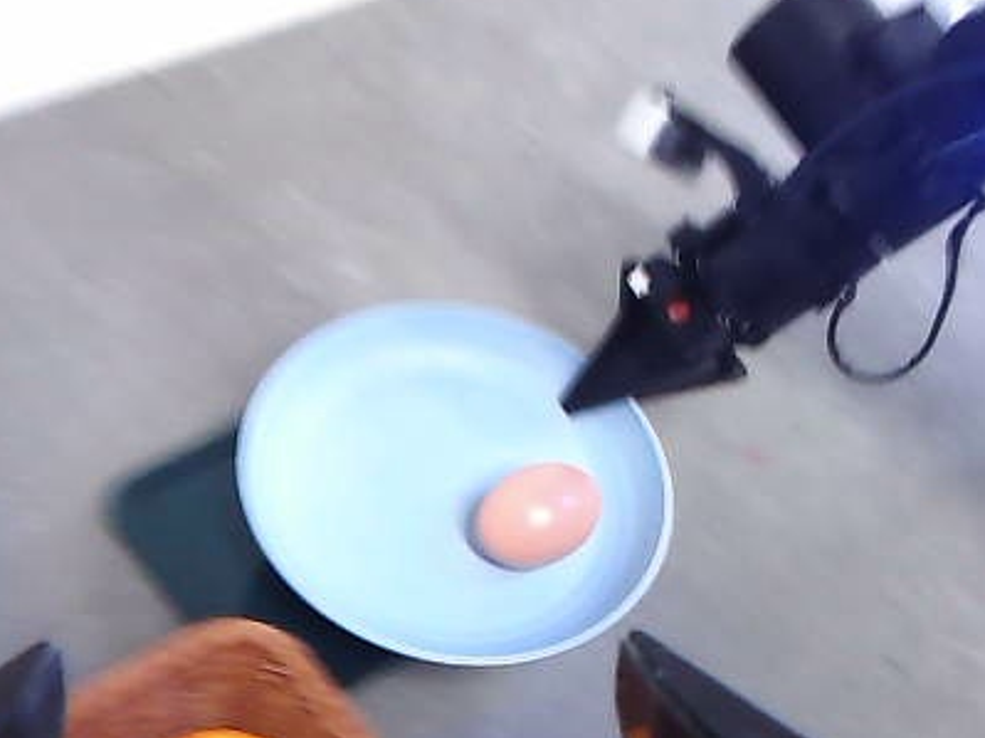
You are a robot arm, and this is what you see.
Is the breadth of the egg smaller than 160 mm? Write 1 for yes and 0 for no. 1
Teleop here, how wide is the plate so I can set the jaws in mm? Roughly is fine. About 223 mm
